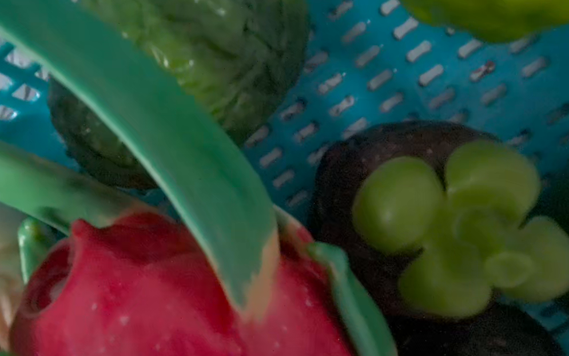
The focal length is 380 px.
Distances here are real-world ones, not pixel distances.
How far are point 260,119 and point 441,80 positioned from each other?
74 millimetres

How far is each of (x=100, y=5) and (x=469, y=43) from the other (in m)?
0.124

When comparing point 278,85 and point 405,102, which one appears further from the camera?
point 405,102

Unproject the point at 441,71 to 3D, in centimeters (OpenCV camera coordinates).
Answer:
(5.3, -3.4, 15.5)

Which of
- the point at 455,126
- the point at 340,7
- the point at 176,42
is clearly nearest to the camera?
the point at 176,42

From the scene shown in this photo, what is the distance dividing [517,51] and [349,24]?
0.059 m

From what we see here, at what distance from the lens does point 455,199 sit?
100 mm

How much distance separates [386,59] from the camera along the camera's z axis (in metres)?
0.152

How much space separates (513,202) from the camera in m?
0.099

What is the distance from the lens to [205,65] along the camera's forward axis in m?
0.099

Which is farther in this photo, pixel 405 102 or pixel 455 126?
pixel 405 102

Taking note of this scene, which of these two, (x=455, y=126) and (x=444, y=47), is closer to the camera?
(x=455, y=126)

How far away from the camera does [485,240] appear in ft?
0.322

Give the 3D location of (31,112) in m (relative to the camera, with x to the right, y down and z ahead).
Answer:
(-0.096, -0.024, 0.133)

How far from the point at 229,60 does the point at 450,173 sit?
6.0 centimetres

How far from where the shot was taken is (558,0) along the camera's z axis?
4.12 inches

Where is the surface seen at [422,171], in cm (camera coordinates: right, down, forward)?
(3.1, -0.1, 10.0)

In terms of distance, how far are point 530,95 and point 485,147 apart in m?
0.072

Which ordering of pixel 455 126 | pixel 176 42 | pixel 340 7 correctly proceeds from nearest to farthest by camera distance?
1. pixel 176 42
2. pixel 455 126
3. pixel 340 7

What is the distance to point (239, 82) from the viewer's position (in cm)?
10.5

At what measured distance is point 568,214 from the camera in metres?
0.135

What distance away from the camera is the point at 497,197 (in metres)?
0.099

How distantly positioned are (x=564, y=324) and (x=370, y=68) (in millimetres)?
124
